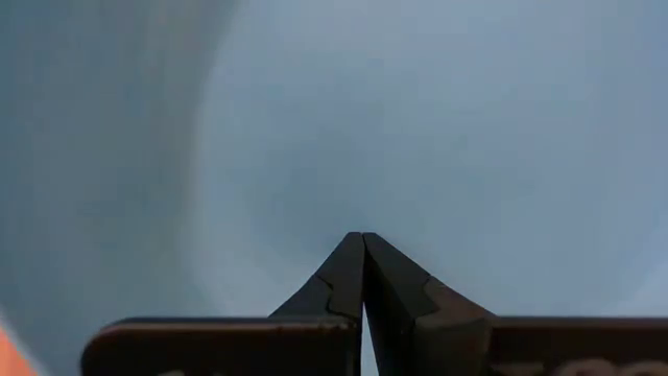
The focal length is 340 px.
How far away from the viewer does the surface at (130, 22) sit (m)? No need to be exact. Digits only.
0.09

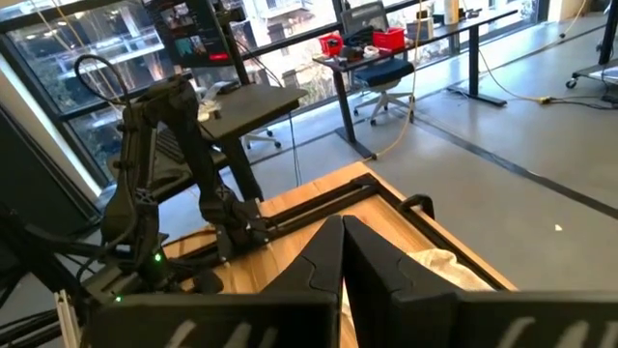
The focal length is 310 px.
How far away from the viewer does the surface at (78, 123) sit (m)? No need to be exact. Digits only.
3.28

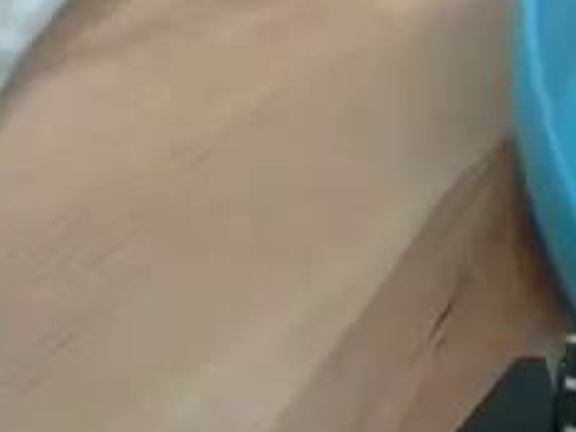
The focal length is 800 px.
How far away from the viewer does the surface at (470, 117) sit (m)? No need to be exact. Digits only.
0.22

